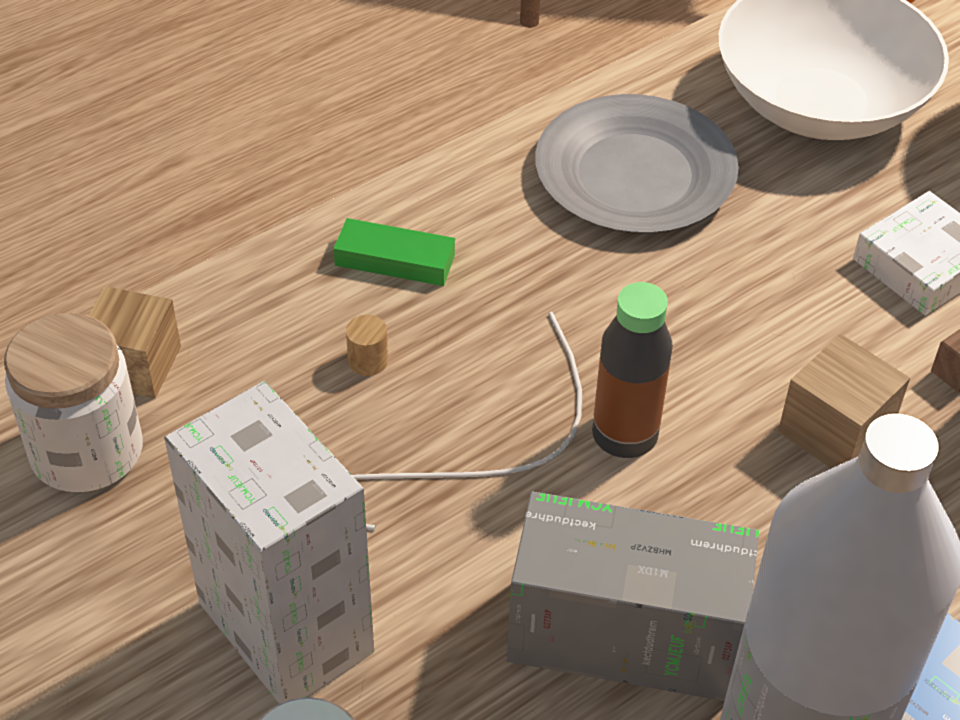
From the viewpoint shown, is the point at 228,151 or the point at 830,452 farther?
the point at 228,151

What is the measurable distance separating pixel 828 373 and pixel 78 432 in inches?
18.58

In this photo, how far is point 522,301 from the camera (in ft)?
3.819

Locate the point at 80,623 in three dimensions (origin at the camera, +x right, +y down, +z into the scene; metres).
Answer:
(-0.240, 0.158, 0.987)

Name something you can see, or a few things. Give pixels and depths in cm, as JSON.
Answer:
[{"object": "bottle", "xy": [633, 373], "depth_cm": 101.0}, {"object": "cube", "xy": [840, 401], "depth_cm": 103.8}]

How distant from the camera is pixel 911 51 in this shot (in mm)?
1303

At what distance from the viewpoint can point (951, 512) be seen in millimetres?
1050

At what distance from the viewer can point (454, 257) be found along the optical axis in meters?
1.191

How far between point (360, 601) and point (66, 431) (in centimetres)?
21.7

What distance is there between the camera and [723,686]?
0.946 m

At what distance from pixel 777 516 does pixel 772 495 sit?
304 millimetres

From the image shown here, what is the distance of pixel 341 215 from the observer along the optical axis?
47.94 inches

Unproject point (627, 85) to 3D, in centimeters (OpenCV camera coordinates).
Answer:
(11.9, -22.1, 132.0)

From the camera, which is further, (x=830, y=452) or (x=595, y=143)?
(x=595, y=143)

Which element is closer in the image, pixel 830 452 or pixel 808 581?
pixel 808 581

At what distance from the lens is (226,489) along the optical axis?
850 millimetres

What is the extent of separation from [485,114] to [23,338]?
132.0 cm

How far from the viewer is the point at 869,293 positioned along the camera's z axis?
1.174 metres
